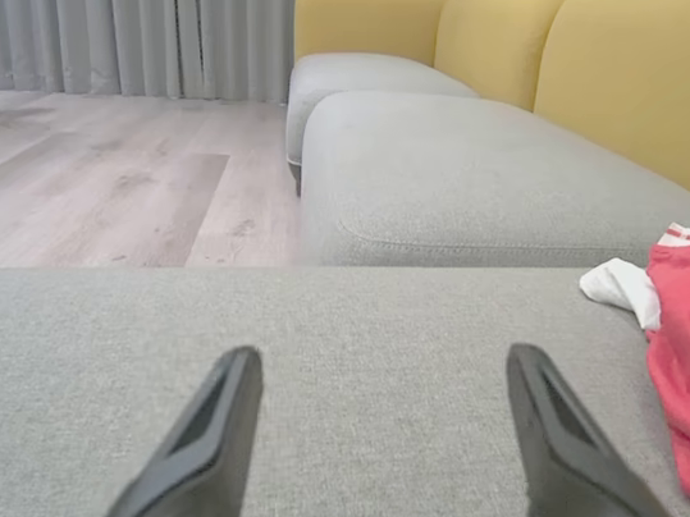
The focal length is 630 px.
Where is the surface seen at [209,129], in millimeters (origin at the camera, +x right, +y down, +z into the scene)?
(-584, -554, 2801)

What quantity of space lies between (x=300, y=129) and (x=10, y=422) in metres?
1.643

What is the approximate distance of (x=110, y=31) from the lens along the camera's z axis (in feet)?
11.467

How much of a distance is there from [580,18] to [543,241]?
968 millimetres

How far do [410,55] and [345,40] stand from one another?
291mm

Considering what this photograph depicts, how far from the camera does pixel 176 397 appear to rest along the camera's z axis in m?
0.296

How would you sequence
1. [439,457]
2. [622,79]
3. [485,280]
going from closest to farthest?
[439,457] < [485,280] < [622,79]

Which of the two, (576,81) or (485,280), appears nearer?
(485,280)

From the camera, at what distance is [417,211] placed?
0.704 metres

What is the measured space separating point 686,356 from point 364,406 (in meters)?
0.149

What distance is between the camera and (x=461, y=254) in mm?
661

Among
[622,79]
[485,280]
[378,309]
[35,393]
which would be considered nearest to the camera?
[35,393]

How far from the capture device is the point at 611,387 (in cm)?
31.0

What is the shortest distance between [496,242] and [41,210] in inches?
56.25

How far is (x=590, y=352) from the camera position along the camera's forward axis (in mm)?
343

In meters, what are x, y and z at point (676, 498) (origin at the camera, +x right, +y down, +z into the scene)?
(0.135, 0.097, 0.238)

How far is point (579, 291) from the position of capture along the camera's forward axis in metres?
0.433

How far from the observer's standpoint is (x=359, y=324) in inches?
14.65

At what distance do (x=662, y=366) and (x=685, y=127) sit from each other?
852 millimetres

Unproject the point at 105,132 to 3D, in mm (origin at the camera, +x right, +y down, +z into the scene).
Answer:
(-985, -517, 2682)

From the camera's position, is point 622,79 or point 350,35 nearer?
point 622,79

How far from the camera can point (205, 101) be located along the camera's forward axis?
3508 mm

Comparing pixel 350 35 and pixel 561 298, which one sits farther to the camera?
pixel 350 35
